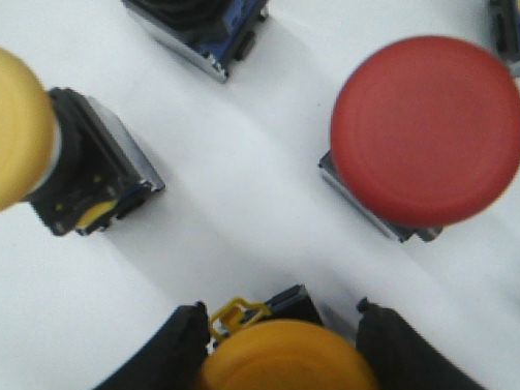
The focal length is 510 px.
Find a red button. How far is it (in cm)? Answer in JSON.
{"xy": [429, 119], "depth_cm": 10.0}
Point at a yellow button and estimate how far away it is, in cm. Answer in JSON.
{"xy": [1, 103], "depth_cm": 10.7}
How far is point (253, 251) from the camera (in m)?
0.18
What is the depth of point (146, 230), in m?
0.18
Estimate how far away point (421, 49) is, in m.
0.10
